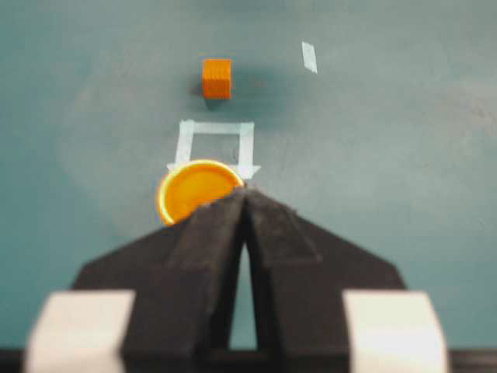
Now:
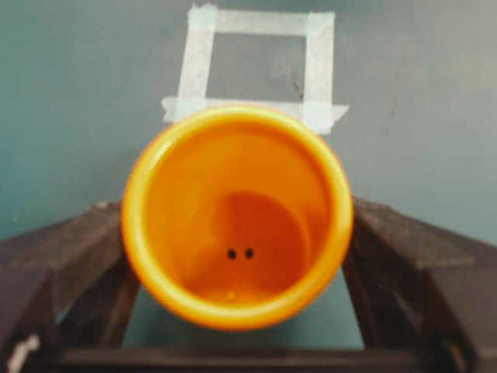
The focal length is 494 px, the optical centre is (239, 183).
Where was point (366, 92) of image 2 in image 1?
[268, 159]
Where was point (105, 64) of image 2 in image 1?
[138, 149]
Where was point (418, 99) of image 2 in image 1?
[293, 162]
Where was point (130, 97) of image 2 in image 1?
[152, 164]
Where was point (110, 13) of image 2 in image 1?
[139, 124]
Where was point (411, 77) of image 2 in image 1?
[290, 152]
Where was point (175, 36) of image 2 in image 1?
[173, 134]
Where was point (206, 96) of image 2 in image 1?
[190, 163]
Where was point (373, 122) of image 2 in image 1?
[271, 173]
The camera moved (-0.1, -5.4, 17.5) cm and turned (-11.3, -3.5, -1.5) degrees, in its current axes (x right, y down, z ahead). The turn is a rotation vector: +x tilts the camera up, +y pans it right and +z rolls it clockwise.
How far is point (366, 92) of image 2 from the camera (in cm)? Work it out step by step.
Same point in image 1: (268, 159)
Lens distortion: small
Without the rotation = (268, 159) rotated by (11.3, 3.5, 1.5) degrees = (302, 60)
Shift in x = 302 - 366 = -64 px
Pixels from centre = 302 - 239 = 63 px
Depth = (focal length * move right - pixels from centre * move ahead) / shift = (494 * (-0.1) - 63 * 17.5) / (-64) = (-49.4 - 1102.5) / (-64) = -1151.9 / (-64) = 18.0 cm
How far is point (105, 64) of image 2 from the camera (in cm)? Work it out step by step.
Same point in image 1: (138, 149)
Lens distortion: small
Without the rotation = (138, 149) rotated by (11.3, 3.5, 1.5) degrees = (169, 47)
Shift in x = 169 - 105 = 64 px
Pixels from centre = 169 - 239 = -70 px
Depth = (focal length * move right - pixels from centre * move ahead) / shift = (494 * (-0.1) - (-70) * 17.5) / 64 = (-49.4 - (-1225)) / 64 = 1175.6 / 64 = 18.4 cm
